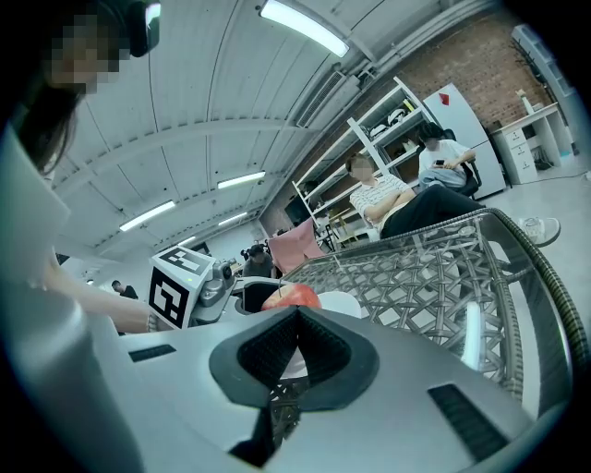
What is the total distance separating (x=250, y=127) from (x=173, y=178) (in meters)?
1.827

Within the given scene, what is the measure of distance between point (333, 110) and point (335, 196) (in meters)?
2.009

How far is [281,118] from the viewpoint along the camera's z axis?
2292 mm

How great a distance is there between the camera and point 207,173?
8.658 feet

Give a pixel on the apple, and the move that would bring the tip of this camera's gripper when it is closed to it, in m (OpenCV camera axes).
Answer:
[288, 297], offset (-0.004, 0.023, 0.060)

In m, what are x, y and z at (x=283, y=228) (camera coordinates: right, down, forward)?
(-0.504, -0.302, 5.181)

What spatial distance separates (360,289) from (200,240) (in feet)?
18.116

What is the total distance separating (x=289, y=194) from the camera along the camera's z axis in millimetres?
4599

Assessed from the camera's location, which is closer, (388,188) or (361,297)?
(361,297)

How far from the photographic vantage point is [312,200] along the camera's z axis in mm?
3736

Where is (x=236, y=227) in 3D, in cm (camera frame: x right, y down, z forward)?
(-222.9, -33.1, 488.2)

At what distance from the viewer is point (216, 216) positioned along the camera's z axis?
4623mm

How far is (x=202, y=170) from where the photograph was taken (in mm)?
2475

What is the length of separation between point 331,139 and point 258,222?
378.0cm

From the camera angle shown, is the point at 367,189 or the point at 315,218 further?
the point at 315,218

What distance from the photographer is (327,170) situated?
3345 mm

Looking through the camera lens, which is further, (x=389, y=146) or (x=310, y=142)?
(x=310, y=142)

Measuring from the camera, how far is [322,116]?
2327 millimetres
